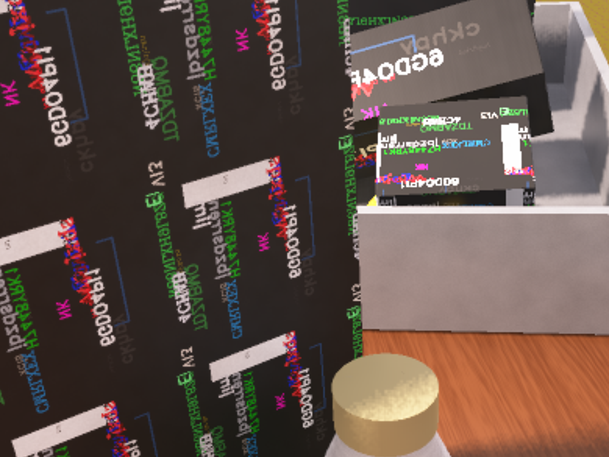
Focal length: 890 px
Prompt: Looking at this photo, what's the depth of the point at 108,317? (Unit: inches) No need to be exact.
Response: Approx. 10 inches.

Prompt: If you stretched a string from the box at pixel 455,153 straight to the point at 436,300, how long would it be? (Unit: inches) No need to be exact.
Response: Approx. 3 inches.

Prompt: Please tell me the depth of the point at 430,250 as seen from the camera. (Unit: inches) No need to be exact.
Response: Approx. 19 inches.

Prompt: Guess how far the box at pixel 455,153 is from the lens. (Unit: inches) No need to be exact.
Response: Approx. 20 inches.

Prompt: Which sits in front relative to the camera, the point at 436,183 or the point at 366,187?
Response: The point at 436,183.

